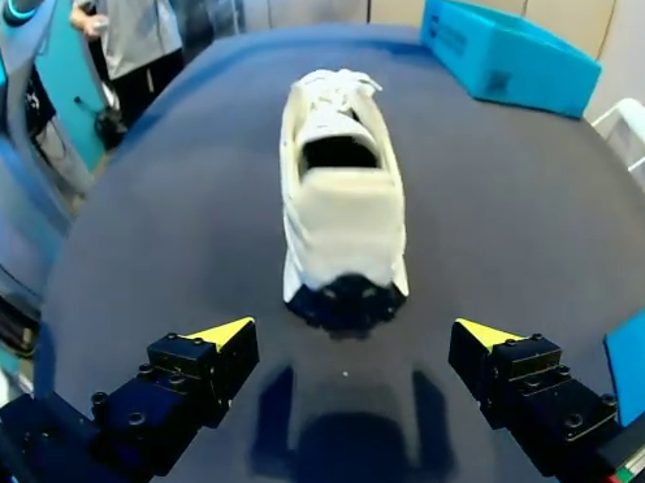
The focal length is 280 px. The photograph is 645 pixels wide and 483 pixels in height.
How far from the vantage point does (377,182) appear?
0.362 feet

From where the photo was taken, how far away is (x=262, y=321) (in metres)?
0.201

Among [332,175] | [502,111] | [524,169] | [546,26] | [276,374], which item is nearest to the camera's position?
[332,175]

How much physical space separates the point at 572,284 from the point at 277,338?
0.892 feet

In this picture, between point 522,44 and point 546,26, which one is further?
point 546,26

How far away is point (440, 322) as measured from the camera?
0.609 ft

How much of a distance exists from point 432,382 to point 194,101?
548 mm

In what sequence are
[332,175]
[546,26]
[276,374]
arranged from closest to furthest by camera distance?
[332,175]
[276,374]
[546,26]

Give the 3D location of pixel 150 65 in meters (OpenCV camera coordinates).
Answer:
(-0.855, -0.799, 0.908)

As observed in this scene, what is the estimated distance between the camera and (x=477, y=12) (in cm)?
45.0

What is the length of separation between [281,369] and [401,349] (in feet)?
0.281

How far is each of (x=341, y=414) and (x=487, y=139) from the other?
14.14 inches

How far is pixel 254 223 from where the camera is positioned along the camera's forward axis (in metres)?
0.253

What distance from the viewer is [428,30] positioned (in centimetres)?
48.2

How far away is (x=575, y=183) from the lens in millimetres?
248

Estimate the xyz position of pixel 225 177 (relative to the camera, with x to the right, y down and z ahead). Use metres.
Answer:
(-0.112, -0.071, 0.295)

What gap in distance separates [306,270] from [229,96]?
0.415 m

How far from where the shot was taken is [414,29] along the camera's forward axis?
2.111ft

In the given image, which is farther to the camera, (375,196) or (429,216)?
(429,216)

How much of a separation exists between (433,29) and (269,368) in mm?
703

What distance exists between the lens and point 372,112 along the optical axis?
0.570ft

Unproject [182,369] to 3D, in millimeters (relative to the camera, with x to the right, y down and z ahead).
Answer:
(-45, 41, 73)

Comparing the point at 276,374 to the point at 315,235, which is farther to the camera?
the point at 276,374
